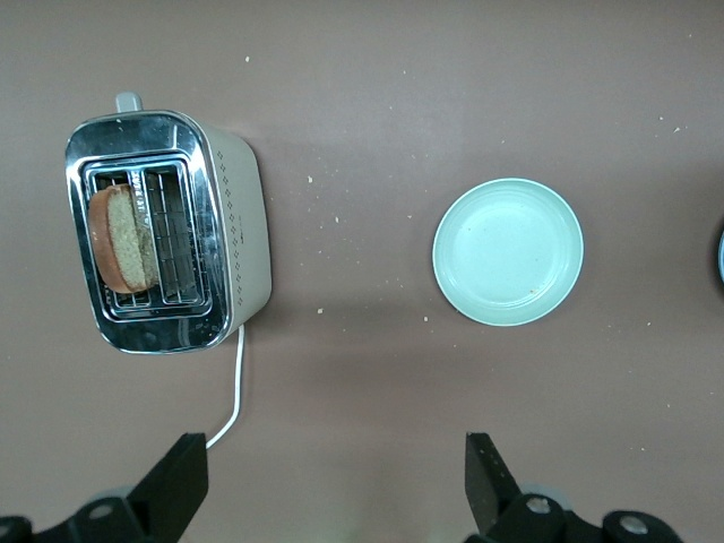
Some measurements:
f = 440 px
Question: Suppose the toaster gets bumped rightward in the photo. Does that move it toward the centre?
Answer: Yes

Question: Would at least one of these be false in the camera view: 'the toaster is right of the gripper', 'the gripper is left of the toaster'?
Answer: Yes

